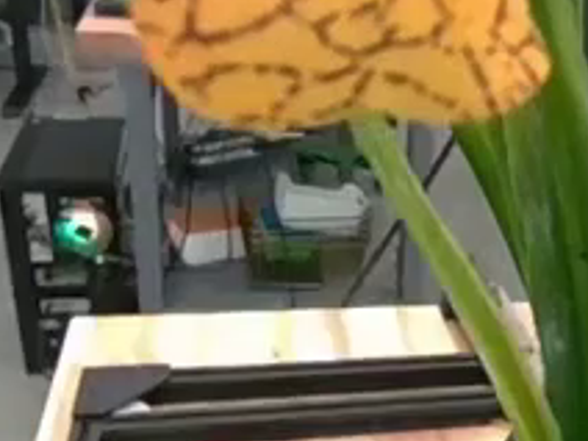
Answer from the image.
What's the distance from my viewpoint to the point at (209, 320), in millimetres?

800mm

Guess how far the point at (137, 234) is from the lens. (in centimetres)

199.4cm

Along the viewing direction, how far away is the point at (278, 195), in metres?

2.165m

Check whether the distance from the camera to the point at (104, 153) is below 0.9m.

No

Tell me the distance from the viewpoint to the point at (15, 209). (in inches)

83.5in

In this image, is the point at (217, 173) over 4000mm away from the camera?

No

